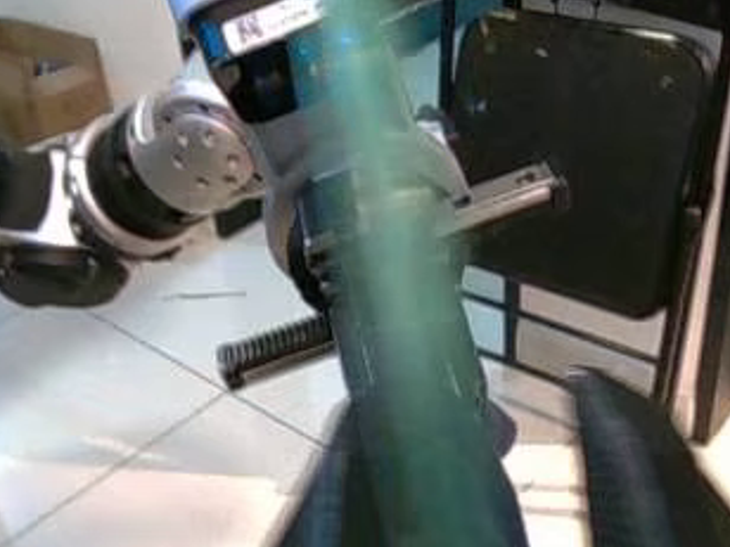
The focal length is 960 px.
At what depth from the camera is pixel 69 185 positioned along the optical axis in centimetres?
44.0

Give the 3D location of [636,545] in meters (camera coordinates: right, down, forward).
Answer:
(0.022, 0.022, 0.077)

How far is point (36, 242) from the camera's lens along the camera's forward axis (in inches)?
17.35

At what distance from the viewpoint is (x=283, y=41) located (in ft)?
0.928

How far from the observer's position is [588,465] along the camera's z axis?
90 millimetres

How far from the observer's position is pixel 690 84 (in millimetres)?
1075

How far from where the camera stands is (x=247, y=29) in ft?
0.926

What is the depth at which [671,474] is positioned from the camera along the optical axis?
0.083 metres

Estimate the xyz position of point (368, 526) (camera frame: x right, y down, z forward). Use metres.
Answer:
(0.000, 0.021, 0.078)

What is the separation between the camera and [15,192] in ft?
1.433

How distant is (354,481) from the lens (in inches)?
3.25
